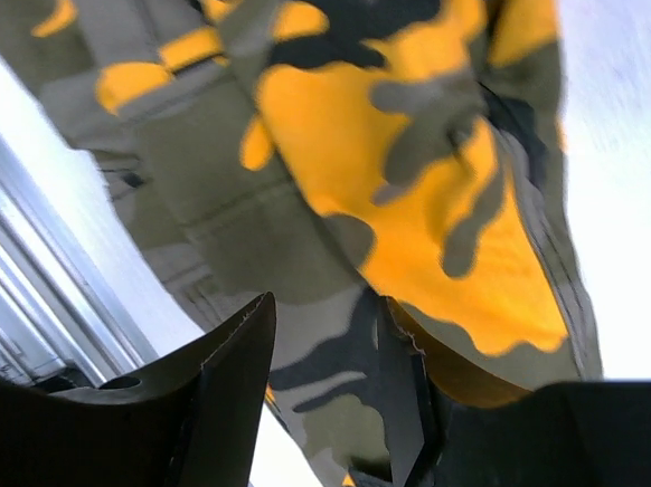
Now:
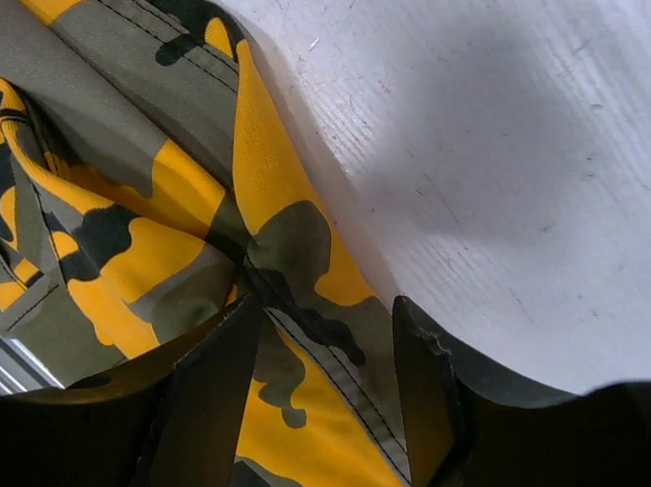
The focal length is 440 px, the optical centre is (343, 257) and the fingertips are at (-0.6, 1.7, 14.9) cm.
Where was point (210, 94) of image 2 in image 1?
out of view
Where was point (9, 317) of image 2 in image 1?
[127, 112]
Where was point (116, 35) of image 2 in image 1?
out of view
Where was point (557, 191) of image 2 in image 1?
out of view
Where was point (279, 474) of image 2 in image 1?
[439, 317]
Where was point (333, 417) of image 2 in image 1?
[514, 260]
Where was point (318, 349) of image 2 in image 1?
[525, 188]
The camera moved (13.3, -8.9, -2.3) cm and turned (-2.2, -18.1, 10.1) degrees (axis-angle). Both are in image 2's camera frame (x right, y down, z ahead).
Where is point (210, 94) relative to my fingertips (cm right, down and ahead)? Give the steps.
Same point in image 1: out of view, so can't triangulate
Depth by eye ≈ 16.0 cm
Right of the camera = (x - centre x) * depth / focal length = (210 - 343) * 16.0 / 440 = -4.8 cm
Down from the camera = (y - centre y) * depth / focal length = (94 - 257) * 16.0 / 440 = -5.9 cm
From the fingertips = (right, down, depth) - fingertips = (-4.8, -5.9, 16.0) - (-0.6, 1.7, 14.9) = (-4.2, -7.6, 1.1) cm
Would the fingertips close on that exact spot? no
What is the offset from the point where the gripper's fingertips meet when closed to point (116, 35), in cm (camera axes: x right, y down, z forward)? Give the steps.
Same point in image 1: out of view, so can't triangulate
Depth by eye ≈ 15.6 cm
Right of the camera ≈ -8.2 cm
Down from the camera ≈ -8.0 cm
From the fingertips = (right, down, depth) - fingertips = (-8.2, -8.0, 15.6) - (-0.6, 1.7, 14.9) = (-7.6, -9.7, 0.7) cm
Would the fingertips close on that exact spot? no
